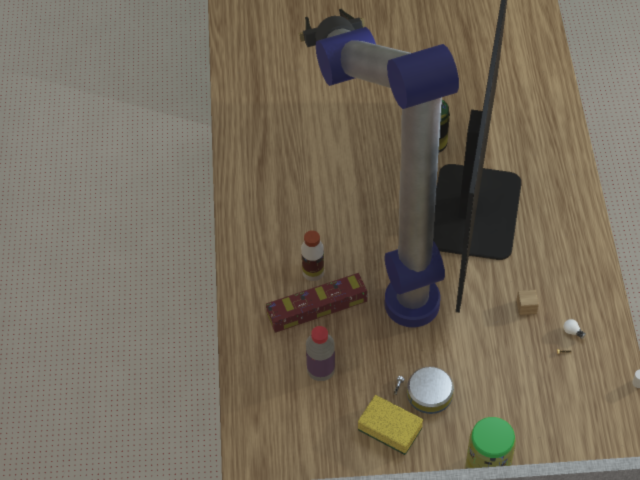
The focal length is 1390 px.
Estimate the camera's range to the jar @ (490, 444). (Unit: m) Answer in a sentence.
=> That's 2.4 m.
How much distance separates the camera from the monitor @ (492, 190), in m? Answer in a sentence.
=> The depth is 2.8 m.
How far into the scene is point (2, 411), counting from the camera, in m? Tell me briefly.
=> Roughly 3.6 m from the viewpoint.
Which is closer to the camera if you compare point (359, 6) and the block @ (527, 302)? Answer in a sentence.
=> The closer one is the block @ (527, 302).
Range to point (118, 32), in m? Answer in a sentence.
=> It's roughly 4.4 m from the lens.
Roughly how far is the jar @ (490, 444) from the monitor @ (492, 190) in the actual scene, in m? Answer in a sentence.
=> It's about 0.7 m.
